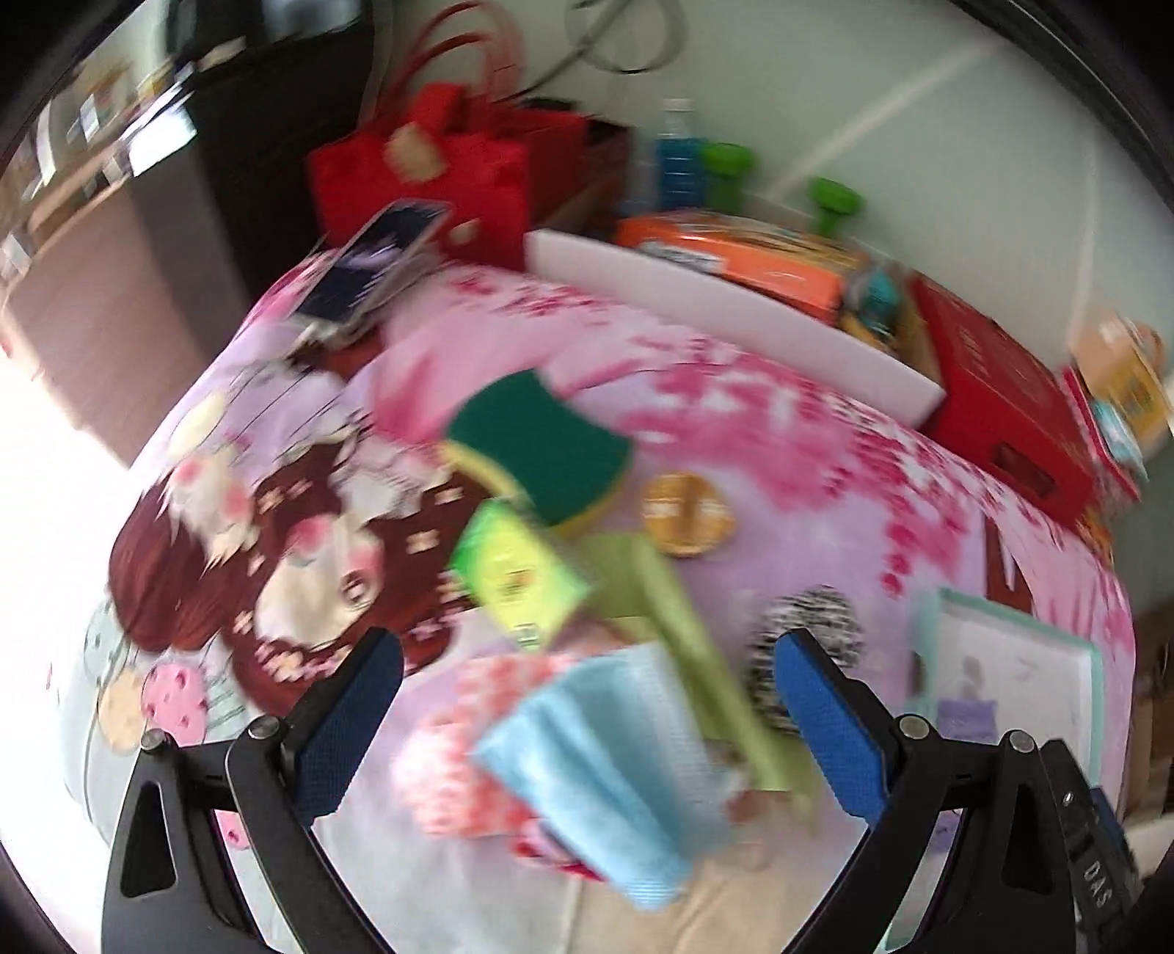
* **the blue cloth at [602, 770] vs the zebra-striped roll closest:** The blue cloth.
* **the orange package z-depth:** 35 centimeters.
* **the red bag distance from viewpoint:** 34 centimeters.
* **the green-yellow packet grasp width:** 7 centimeters.
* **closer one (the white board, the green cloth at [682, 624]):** The green cloth.
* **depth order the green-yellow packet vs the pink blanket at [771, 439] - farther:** The pink blanket.
